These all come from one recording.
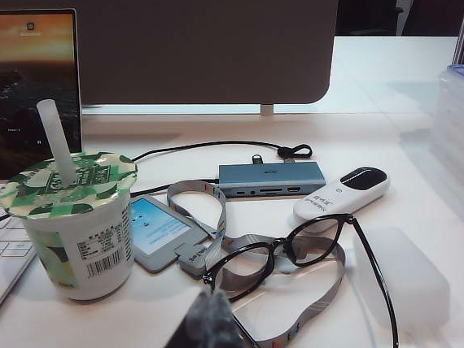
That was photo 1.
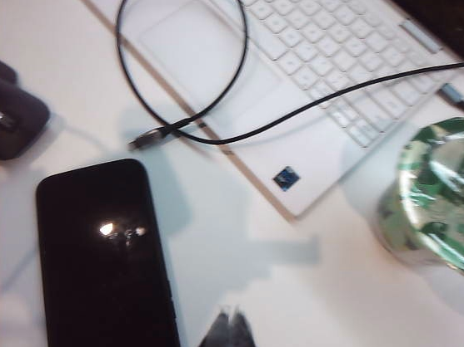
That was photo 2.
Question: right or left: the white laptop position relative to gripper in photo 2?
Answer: right

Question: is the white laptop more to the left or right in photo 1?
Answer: left

